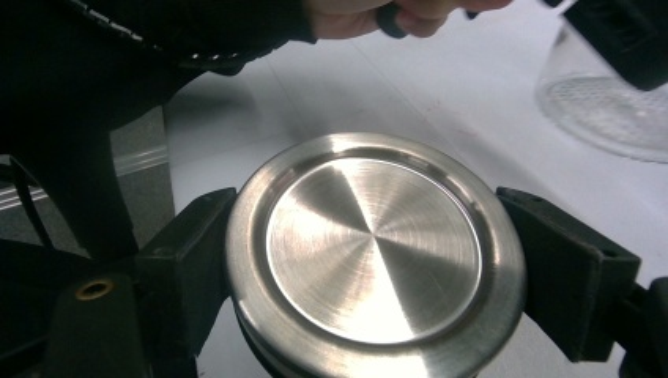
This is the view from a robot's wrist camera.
Camera-to-point <25, 88> range? Measure in inches. A rough figure will do.
Point <25, 88> sits about 8 inches away.
Quick sanity check: point <166, 271> more than 4 inches out from the camera?
no
is point <489, 270> more distant from the lens than point <359, 25>
no
Which one is deeper in the image, point <440, 139> or point <334, 287>?
That would be point <440, 139>.
What's the camera's distance to point <429, 210>? Measure in inches. A rough figure will do.
About 3 inches from the camera.
How far do you reckon point <25, 88> is from point <359, 25>? Measure in inches. A rough figure will do.
Roughly 8 inches in a straight line.
Based on this photo, what's the distance between point <429, 210> and point <166, 271>? Measure in inches. A rough figure will do.
About 2 inches, straight-line.
